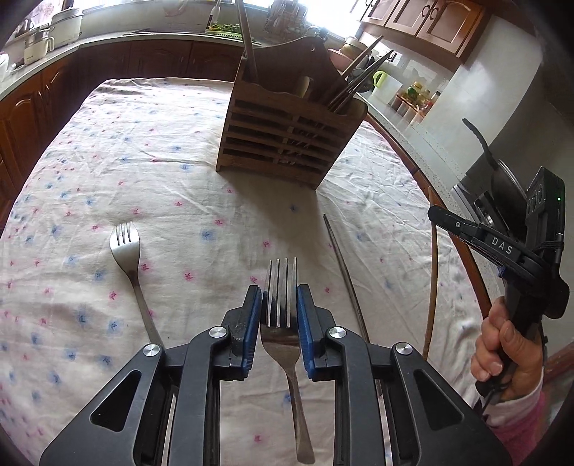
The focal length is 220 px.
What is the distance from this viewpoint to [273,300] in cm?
10.5

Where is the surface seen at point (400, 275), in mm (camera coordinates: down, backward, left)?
(56, -268, -171)

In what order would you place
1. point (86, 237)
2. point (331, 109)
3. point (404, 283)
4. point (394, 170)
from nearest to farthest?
point (86, 237)
point (331, 109)
point (404, 283)
point (394, 170)

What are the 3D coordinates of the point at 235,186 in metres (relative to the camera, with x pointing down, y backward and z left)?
(-0.057, -0.252, 0.047)

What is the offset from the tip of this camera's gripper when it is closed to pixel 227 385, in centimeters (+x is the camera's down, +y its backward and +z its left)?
(7.8, -0.4, 3.6)

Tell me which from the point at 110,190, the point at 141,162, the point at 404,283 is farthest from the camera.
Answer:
the point at 404,283

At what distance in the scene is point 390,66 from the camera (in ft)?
3.57

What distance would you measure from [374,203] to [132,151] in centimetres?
37.4

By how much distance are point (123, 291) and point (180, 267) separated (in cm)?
5.5

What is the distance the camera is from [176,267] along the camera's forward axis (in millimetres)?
174

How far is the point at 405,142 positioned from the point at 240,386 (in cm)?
71.8

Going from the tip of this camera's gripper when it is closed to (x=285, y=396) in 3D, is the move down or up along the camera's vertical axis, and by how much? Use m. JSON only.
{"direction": "down", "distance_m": 0.094}

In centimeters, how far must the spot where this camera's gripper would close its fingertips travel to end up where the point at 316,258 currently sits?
11.2

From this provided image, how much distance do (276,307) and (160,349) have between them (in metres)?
0.06

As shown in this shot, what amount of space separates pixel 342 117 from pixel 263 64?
11.0cm

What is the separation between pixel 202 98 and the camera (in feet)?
1.18

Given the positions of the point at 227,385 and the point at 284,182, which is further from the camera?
the point at 284,182

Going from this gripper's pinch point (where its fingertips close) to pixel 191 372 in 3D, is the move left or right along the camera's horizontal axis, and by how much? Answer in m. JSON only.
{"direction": "left", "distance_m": 0.026}

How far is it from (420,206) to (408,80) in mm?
1232

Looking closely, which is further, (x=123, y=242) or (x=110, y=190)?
(x=110, y=190)

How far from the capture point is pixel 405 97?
2.990ft

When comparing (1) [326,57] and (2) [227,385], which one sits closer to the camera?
(2) [227,385]

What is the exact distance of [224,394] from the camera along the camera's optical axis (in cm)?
13.0

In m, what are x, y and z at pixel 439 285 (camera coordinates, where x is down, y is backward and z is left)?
(0.084, -0.292, -0.275)

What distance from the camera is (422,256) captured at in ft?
1.03

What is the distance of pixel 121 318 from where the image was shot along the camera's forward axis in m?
0.13

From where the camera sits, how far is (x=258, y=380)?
0.474 feet
